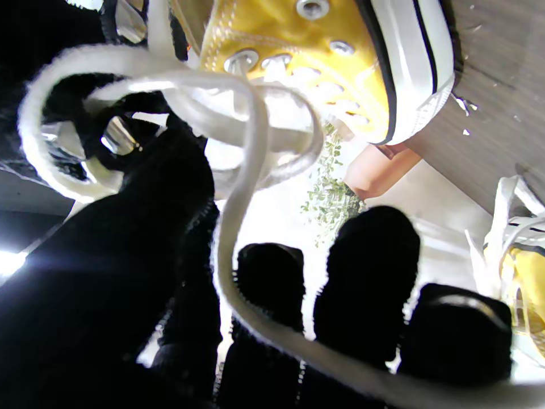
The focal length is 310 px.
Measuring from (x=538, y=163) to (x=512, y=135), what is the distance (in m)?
0.020

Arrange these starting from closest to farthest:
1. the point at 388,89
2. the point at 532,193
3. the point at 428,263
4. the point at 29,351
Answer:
the point at 29,351
the point at 388,89
the point at 532,193
the point at 428,263

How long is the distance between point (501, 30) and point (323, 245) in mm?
464

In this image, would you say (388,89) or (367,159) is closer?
(388,89)

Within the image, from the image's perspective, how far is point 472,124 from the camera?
0.199m

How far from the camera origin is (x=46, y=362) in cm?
4.6

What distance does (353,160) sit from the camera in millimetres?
538

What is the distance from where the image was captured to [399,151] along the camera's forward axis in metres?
0.486

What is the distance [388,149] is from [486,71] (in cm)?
37.2

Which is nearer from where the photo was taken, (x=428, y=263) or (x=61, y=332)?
(x=61, y=332)

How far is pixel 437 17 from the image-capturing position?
11.5 centimetres

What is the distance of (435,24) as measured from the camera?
0.117 m

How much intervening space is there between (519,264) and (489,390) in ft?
0.468

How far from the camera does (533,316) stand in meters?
0.146

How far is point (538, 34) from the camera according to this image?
0.093 m

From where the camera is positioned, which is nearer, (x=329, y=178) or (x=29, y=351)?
(x=29, y=351)

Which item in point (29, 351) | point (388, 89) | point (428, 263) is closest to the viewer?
point (29, 351)

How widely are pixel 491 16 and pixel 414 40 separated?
2.3 cm

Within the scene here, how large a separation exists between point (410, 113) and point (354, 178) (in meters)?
0.396

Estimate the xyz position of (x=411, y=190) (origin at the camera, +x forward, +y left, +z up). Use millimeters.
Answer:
(477, -210, 20)

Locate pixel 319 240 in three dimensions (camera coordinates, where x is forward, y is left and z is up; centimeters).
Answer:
(55.6, -8.4, -6.6)

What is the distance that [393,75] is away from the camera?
4.66 inches

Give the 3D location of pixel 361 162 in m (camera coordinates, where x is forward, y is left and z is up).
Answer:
(0.526, -0.149, 0.069)
